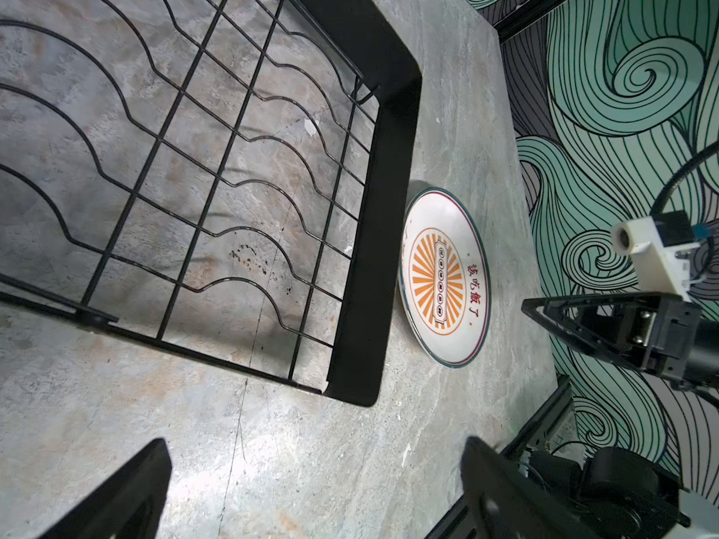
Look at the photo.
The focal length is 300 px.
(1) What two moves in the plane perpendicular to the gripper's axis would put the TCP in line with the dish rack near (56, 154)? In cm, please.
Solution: left by 13.5 / up by 7.0
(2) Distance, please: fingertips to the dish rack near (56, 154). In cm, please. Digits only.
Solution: 18.8
